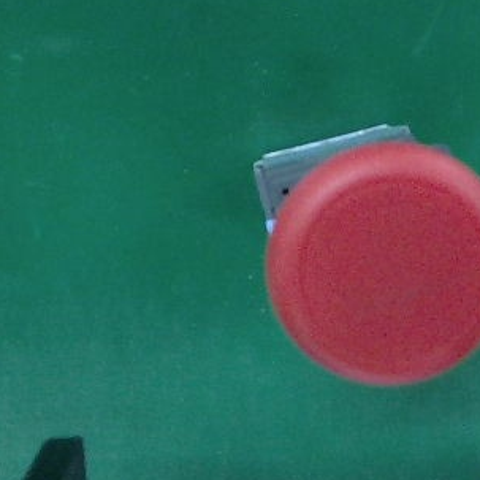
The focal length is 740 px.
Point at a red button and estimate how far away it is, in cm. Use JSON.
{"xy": [392, 262], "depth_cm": 13.7}
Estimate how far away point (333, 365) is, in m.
0.14
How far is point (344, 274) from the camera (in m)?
0.14
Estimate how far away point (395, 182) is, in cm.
13.5
